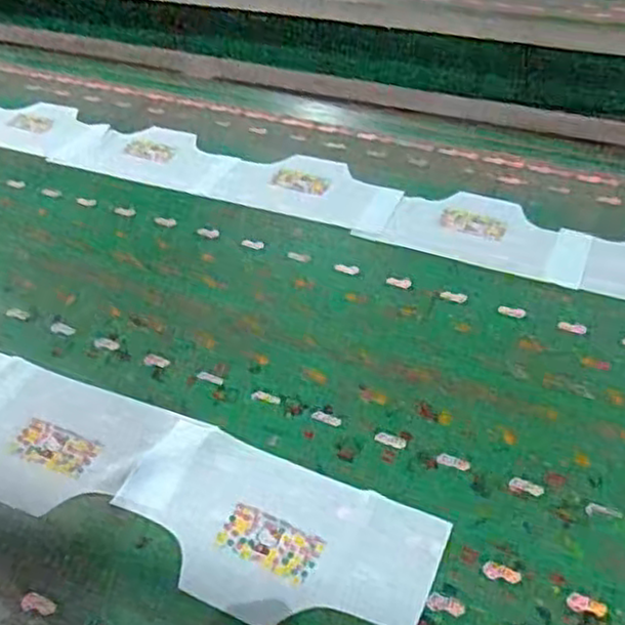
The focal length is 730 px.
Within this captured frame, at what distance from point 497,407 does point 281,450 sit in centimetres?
24.8

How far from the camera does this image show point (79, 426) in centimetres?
83.1

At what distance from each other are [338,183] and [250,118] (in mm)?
277

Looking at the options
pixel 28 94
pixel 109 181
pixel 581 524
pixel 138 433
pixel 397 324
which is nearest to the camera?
pixel 581 524

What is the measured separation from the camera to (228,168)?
1226 mm

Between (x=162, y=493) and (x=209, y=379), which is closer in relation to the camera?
(x=162, y=493)

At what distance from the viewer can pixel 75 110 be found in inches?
54.79

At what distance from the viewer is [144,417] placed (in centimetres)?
83.7

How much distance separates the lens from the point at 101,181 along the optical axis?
1210mm

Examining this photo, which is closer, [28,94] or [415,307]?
[415,307]

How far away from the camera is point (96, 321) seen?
0.952 metres

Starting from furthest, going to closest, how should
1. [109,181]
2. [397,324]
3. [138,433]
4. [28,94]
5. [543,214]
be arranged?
[28,94], [109,181], [543,214], [397,324], [138,433]

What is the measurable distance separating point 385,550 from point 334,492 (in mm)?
82

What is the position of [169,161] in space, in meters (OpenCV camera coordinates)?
(-0.245, -0.259, 1.245)

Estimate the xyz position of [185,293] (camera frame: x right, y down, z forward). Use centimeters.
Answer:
(-17.4, -2.6, 100.1)

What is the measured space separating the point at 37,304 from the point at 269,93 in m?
0.701

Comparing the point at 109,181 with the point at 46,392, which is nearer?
the point at 46,392

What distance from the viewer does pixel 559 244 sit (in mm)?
1026

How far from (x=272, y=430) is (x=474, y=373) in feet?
0.813

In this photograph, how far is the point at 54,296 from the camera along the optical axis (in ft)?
3.235

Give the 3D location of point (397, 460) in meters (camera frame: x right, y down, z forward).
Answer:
(0.091, 0.159, 0.788)

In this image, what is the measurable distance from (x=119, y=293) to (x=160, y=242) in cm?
13.2

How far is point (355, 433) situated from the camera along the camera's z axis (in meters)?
0.817
